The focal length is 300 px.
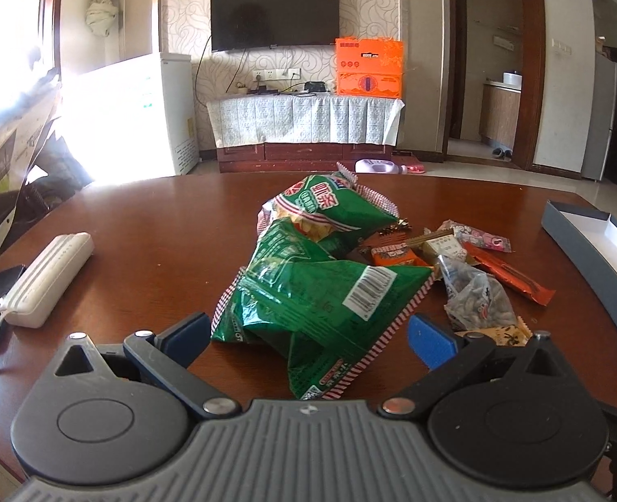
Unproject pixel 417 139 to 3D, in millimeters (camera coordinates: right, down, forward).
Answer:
(885, -909, 2245)

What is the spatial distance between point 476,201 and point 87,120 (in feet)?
7.717

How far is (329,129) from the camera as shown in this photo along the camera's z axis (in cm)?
185.4

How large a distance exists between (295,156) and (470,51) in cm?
285.6

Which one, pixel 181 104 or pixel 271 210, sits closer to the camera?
pixel 271 210

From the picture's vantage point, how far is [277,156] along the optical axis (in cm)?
199.9

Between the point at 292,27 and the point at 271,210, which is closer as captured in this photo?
the point at 271,210

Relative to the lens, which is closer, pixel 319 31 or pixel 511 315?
pixel 511 315

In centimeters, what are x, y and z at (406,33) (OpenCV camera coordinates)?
(74.0, -162.9, 176.6)

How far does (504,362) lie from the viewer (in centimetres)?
7.8

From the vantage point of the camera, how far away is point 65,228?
43.7cm

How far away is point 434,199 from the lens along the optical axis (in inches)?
18.16

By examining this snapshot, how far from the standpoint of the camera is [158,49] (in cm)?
186.5

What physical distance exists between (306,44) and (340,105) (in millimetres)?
634

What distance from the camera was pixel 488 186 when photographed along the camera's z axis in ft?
1.660

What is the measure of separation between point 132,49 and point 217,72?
888mm

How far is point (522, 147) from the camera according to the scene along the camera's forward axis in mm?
2382

